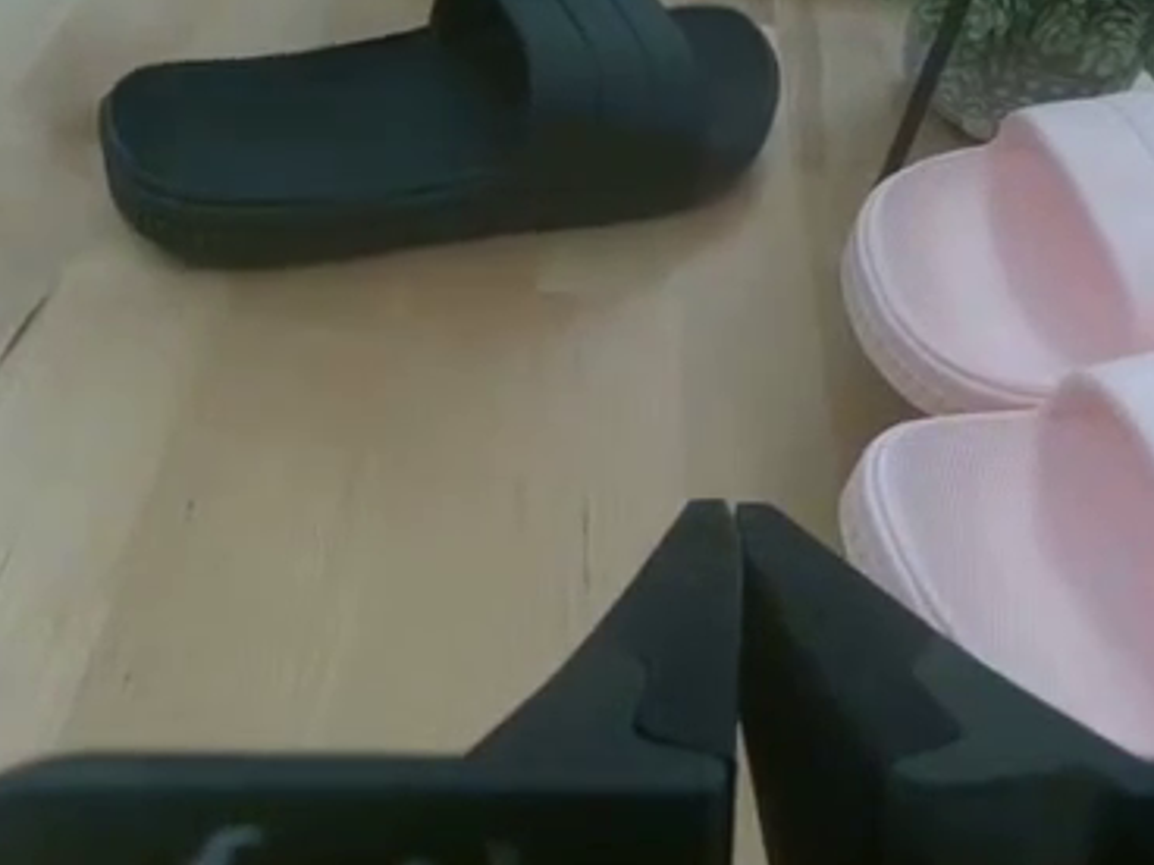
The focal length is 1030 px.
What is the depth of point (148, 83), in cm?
32.1
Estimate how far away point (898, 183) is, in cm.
28.1
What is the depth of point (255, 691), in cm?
23.7
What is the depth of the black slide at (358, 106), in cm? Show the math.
Physical size ≈ 22.8 cm
Edge pixels: (105, 139), (774, 54)
Size in pixels = √((774 - 105)² + (139 - 54)²) = 674 px
Distance from the camera = focal length × physical size / size in pixels = 1030 × 22.8 / 674 = 34.8 cm
